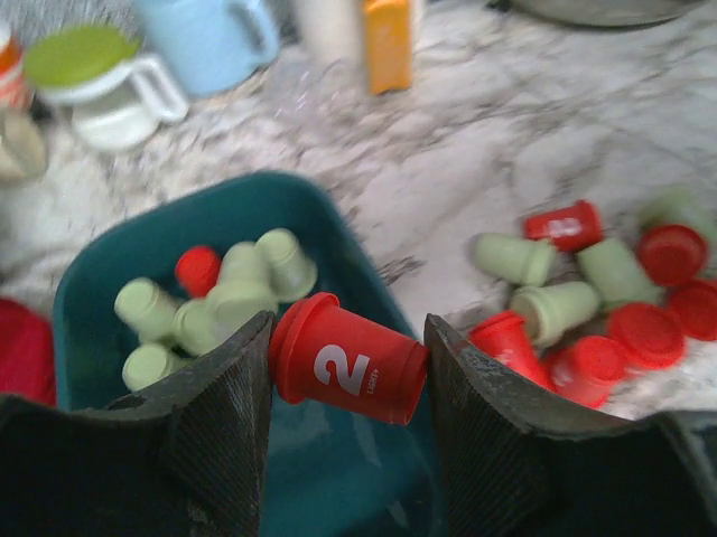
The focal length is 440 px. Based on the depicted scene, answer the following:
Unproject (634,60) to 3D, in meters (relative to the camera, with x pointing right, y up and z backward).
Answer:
(0.258, 0.196, -0.405)

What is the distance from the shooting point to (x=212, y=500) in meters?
0.073

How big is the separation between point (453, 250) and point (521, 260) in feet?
0.181

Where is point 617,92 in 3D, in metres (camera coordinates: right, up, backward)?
(0.230, 0.158, -0.384)

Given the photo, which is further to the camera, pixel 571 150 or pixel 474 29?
pixel 474 29

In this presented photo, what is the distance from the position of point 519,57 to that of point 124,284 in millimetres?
402

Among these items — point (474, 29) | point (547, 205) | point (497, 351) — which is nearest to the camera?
point (497, 351)

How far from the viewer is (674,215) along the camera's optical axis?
0.897 feet

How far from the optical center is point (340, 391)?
0.412 ft

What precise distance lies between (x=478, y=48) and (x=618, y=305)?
312 mm

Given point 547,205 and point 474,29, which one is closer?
point 547,205

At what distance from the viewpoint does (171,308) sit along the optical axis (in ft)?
0.887

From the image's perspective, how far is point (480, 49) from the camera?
0.437 m

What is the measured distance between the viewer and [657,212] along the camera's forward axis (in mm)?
278

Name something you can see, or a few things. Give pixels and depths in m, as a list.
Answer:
- red capsule (347,364): 0.124 m

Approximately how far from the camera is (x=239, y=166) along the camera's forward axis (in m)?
0.376

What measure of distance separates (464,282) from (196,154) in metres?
0.261

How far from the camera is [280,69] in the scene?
417 millimetres
